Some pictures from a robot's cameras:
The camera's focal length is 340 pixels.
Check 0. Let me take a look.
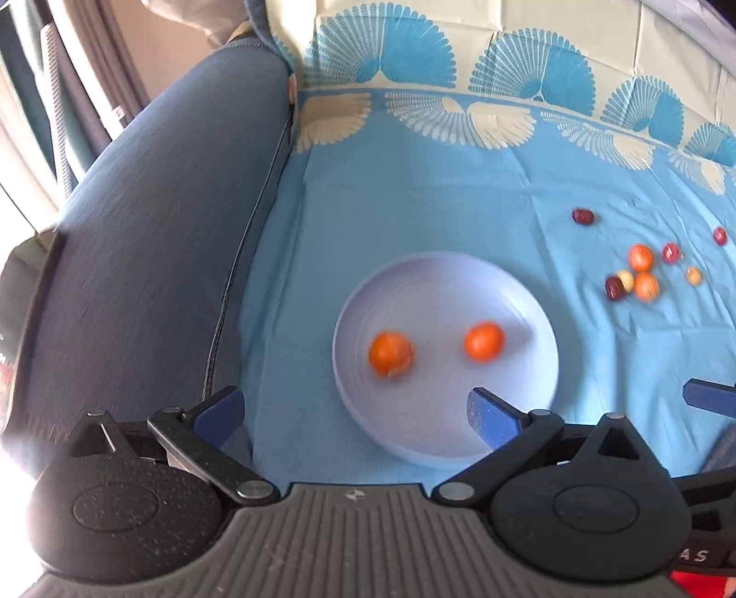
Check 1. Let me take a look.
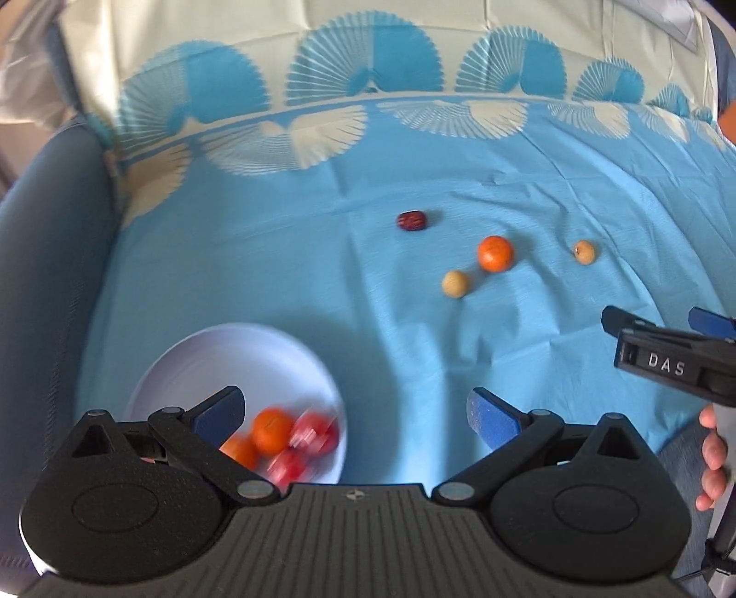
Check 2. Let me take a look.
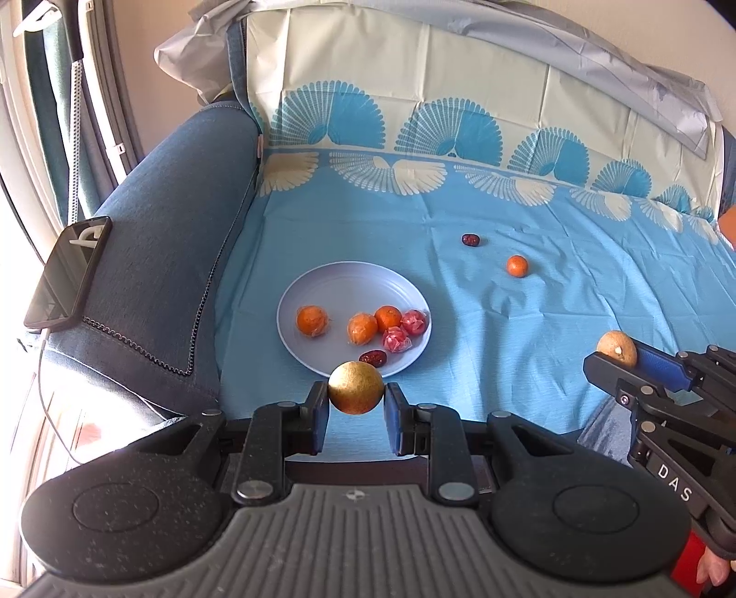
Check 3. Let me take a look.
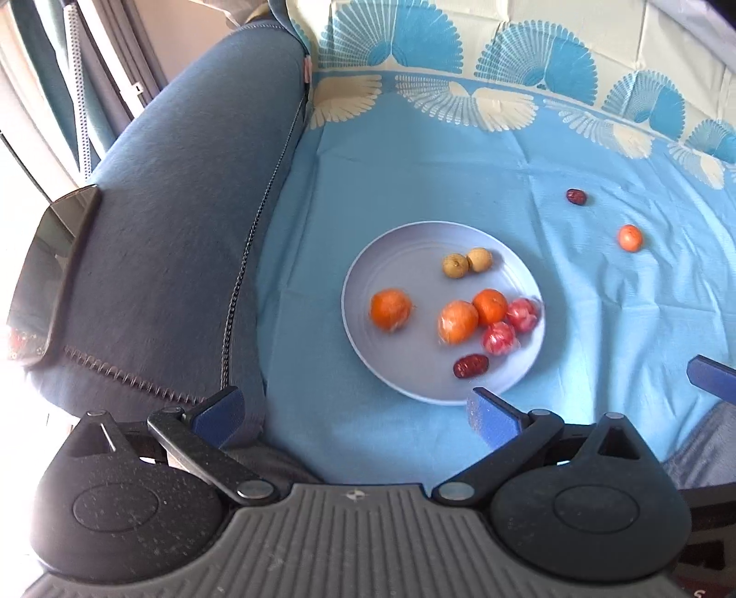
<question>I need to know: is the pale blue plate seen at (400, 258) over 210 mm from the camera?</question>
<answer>Yes.</answer>
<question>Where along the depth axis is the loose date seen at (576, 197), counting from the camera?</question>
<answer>387 mm.</answer>
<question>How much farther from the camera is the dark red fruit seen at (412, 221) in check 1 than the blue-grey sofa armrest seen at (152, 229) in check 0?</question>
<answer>131 mm.</answer>
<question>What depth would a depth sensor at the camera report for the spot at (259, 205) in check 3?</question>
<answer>363 mm.</answer>
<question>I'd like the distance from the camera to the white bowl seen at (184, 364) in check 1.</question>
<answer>278 mm.</answer>
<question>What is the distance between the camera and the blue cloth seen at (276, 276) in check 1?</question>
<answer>345 mm.</answer>
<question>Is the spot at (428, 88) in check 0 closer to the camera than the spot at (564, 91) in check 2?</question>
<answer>Yes.</answer>
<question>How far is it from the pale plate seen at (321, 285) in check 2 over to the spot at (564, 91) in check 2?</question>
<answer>782 mm.</answer>
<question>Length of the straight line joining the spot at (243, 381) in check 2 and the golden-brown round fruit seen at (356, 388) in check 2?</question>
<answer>273 mm.</answer>
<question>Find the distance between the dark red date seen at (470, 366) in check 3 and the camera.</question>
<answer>285 mm.</answer>
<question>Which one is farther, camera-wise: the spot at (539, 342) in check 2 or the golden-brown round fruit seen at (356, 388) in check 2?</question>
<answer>The spot at (539, 342) in check 2.</answer>
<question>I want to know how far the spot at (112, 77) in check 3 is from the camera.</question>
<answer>482 mm.</answer>
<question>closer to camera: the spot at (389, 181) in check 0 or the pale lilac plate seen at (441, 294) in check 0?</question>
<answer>The pale lilac plate seen at (441, 294) in check 0.</answer>
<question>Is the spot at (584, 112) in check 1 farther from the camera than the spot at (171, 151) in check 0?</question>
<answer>Yes.</answer>
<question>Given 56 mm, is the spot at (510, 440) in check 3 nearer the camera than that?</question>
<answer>No.</answer>
